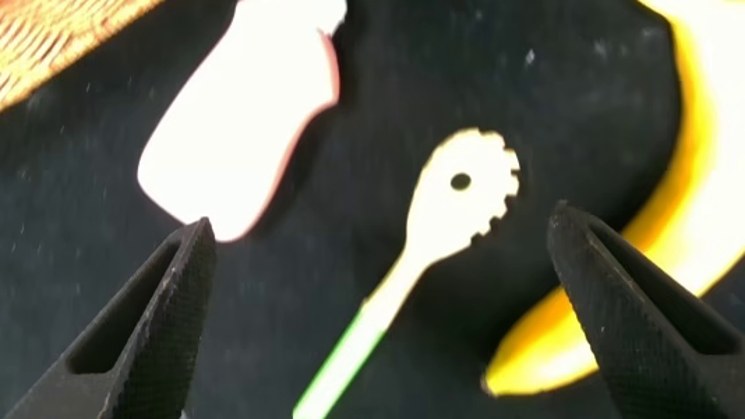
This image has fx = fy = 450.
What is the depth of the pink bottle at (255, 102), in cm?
17.2
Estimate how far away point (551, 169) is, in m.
0.196
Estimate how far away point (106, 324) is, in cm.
8.3
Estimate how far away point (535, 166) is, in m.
0.196
